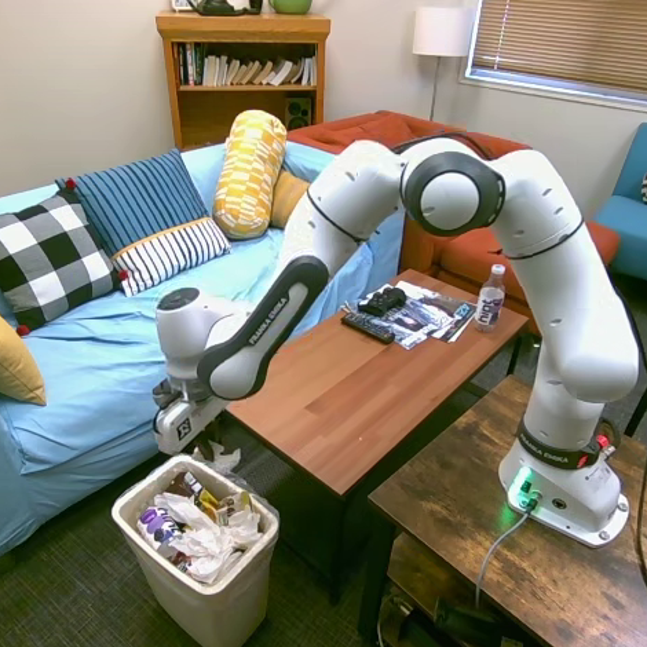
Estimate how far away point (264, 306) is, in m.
0.752
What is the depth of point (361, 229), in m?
0.744
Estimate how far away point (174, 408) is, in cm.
90.0
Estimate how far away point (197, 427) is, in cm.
94.6
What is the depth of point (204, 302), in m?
0.849
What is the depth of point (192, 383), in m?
0.891
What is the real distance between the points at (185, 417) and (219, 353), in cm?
19.5
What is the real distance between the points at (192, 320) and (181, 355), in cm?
6.5
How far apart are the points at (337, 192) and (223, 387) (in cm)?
31.8
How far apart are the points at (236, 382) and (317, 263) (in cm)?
20.6
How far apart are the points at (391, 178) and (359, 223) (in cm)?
7.1
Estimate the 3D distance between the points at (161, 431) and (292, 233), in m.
0.392
